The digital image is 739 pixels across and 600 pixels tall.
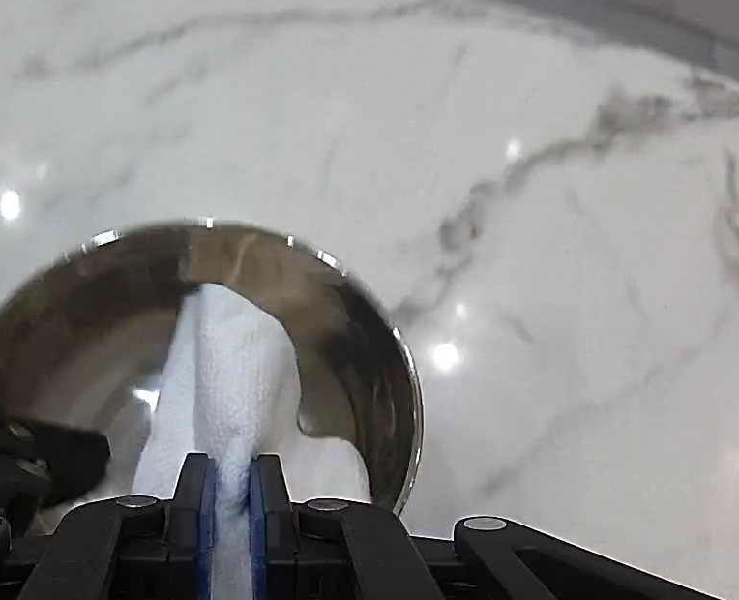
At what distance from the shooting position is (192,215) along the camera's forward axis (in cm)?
32.0

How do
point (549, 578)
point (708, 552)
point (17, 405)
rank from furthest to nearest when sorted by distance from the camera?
1. point (708, 552)
2. point (17, 405)
3. point (549, 578)

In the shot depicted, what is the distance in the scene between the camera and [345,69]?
1.298ft

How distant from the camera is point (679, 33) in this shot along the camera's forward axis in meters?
1.260

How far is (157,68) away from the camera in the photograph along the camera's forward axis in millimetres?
385

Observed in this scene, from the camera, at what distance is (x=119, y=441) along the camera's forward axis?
0.706ft

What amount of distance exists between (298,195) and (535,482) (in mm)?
167

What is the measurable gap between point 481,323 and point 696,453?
0.107m

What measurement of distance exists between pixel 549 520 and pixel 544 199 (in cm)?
16.1

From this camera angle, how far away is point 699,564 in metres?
0.245

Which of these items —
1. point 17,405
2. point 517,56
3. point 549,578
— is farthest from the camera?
point 517,56

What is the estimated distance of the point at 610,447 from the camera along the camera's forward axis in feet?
0.890

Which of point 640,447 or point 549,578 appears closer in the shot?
point 549,578

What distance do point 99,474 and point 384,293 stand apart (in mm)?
145

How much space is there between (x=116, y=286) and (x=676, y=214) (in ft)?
0.916

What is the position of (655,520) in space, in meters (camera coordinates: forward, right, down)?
(0.254, 0.112, 0.082)

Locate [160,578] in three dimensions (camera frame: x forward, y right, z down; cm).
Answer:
(8.7, -2.6, 3.7)

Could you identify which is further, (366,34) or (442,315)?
(366,34)

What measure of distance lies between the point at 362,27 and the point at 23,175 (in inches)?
8.66

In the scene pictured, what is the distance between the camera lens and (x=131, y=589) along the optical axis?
0.086 meters

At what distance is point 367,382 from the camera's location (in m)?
0.194

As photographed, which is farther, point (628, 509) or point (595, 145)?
point (595, 145)

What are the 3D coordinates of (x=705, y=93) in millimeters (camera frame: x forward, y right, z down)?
(425, 225, -131)
